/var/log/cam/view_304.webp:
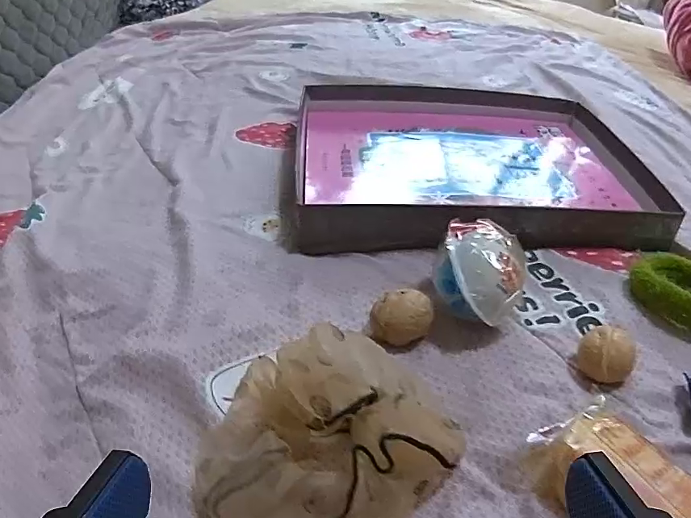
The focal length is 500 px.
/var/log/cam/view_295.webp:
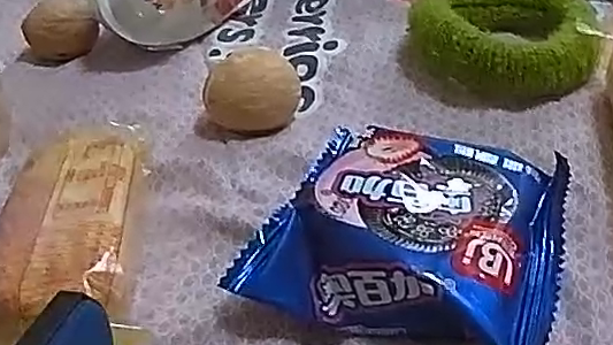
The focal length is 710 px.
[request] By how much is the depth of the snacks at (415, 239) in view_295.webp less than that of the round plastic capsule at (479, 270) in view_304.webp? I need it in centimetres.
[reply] 8.6 centimeters
